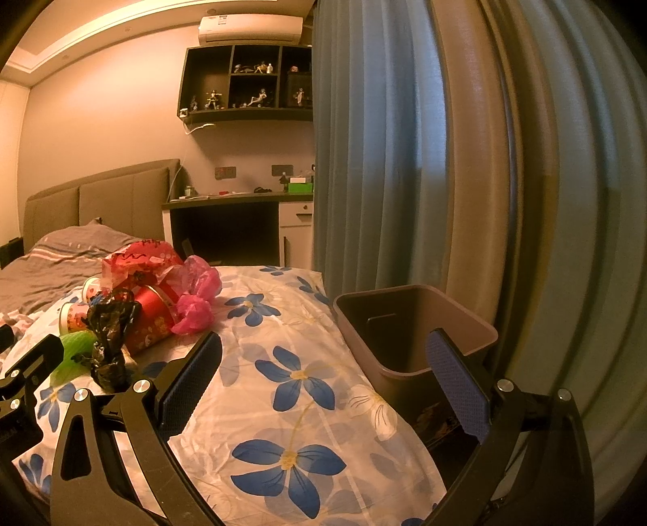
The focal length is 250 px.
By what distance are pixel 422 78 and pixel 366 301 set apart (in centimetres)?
63.4

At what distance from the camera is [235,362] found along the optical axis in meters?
0.28

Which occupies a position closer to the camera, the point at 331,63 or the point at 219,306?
the point at 219,306

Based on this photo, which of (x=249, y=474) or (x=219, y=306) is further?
(x=219, y=306)

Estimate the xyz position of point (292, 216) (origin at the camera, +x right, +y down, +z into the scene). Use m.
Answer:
(-0.182, -0.291, 1.470)

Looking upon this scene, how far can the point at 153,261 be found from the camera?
1.030ft

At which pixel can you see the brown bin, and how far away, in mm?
(415,328), 510 mm

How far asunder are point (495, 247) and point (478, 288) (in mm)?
107

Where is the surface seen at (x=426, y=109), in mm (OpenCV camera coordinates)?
(280, -422, 541)

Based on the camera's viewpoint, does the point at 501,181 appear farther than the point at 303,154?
No

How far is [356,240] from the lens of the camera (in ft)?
3.16

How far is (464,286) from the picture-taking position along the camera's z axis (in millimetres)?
494

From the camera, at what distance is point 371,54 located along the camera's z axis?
0.66m

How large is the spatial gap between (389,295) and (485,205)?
10.68 inches

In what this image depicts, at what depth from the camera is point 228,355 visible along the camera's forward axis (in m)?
0.29

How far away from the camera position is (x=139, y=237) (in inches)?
55.32

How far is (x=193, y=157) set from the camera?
1.65 metres

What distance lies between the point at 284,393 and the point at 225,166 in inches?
75.65
